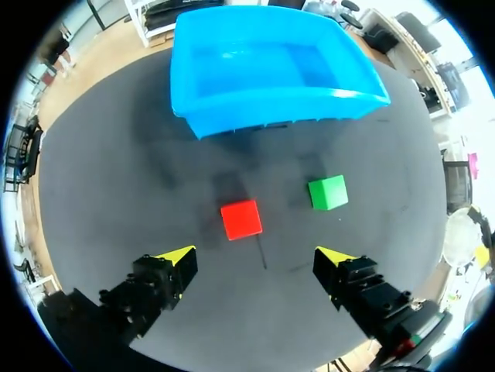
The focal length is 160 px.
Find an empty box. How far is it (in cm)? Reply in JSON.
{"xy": [233, 116], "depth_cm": 12.5}
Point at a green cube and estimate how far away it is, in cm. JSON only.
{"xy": [329, 193], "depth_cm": 14.5}
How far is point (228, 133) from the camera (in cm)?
16.3
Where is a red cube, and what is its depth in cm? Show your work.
Location: (240, 219)
Edges: (224, 224), (258, 215)
Size in the image = √((258 − 224)² + (224 − 215)²) = 35 px
True size ≈ 3.0 cm
Depth = focal length × true size ÷ size in the image = 160 × 3.0 ÷ 35 = 13.7 cm
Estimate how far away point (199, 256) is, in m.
0.152
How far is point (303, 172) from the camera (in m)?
0.173
